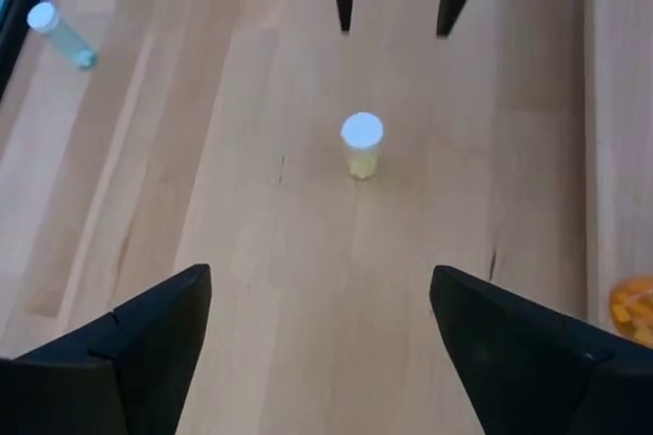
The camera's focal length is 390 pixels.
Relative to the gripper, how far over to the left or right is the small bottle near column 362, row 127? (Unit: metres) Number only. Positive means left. -0.040
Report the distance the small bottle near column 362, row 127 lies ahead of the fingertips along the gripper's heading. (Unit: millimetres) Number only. 163
